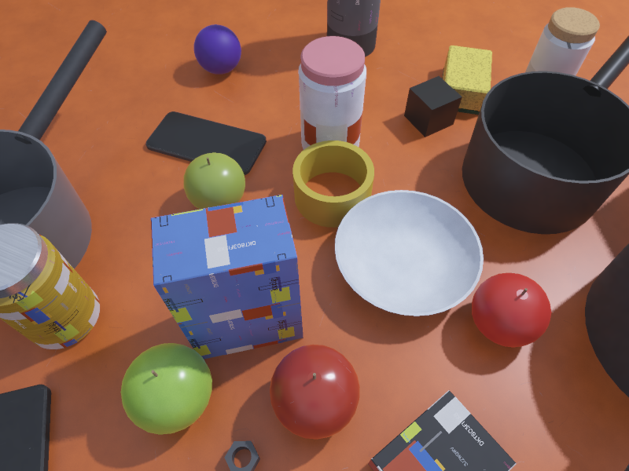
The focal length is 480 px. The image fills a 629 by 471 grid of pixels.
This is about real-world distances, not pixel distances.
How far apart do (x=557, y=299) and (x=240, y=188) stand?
36.2 centimetres

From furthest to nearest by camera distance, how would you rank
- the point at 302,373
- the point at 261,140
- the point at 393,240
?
the point at 261,140
the point at 393,240
the point at 302,373

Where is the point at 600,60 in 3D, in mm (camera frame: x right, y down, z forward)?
(429, -263, 719)

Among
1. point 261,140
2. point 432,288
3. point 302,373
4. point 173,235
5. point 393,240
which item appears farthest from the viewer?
point 261,140

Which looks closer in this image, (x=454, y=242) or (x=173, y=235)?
(x=173, y=235)

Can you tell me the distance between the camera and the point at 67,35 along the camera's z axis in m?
0.764

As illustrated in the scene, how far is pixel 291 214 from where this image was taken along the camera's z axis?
568 millimetres

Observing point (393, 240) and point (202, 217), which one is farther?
point (393, 240)

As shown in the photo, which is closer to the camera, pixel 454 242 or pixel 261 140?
pixel 454 242

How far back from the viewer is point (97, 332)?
0.489 meters

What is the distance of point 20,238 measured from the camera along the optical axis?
401 mm

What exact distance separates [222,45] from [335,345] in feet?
1.435

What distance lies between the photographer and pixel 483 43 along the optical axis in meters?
0.744

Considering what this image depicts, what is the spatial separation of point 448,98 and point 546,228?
20.0cm

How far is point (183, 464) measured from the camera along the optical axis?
0.421 meters

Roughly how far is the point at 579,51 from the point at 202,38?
0.491 m

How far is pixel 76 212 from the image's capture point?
0.519m

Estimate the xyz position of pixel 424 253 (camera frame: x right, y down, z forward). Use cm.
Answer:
(12.2, 2.0, 53.3)

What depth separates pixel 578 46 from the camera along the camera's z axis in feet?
1.954

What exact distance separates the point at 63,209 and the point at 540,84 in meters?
0.556

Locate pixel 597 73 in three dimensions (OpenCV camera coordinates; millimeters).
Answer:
(331, -190, 559)

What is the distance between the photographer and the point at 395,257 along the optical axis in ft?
1.739

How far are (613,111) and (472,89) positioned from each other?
0.164 m
